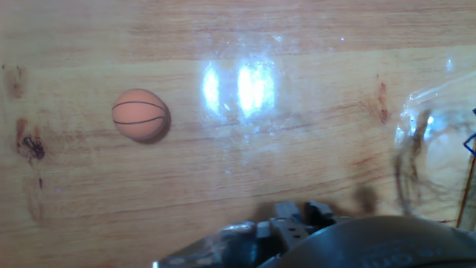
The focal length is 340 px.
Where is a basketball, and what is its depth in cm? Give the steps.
Position in the image: (139, 109)
Edges: (120, 96), (158, 133)
Span in the image = √((158 − 120)² + (133 − 96)²) = 53 px
Actual span ≈ 5.9 cm
Depth = focal length × actual span / span in the image = 340 × 5.9 / 53 = 37.8 cm
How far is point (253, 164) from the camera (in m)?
0.427
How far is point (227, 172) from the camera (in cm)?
42.8
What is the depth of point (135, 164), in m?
0.432
